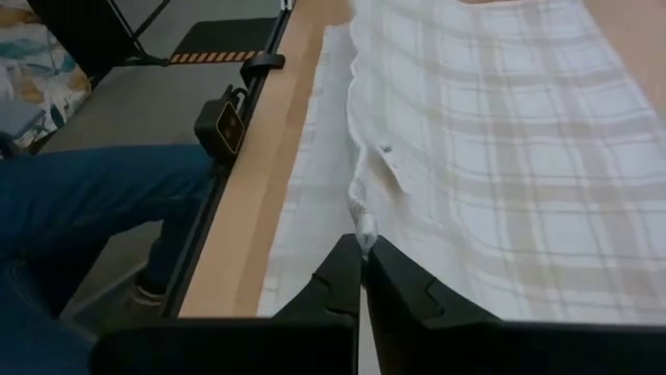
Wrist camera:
the spot at (104, 81) camera depth: 203.4 cm
spatial distance the spot at (472, 185) to the spot at (296, 49): 32.4 cm
the spot at (296, 49) range from camera: 48.3 cm
distance camera to the spot at (635, 67): 37.5 cm
deeper of the spot at (114, 293) and the spot at (472, 185): the spot at (114, 293)
camera range to the spot at (511, 116): 34.7 cm
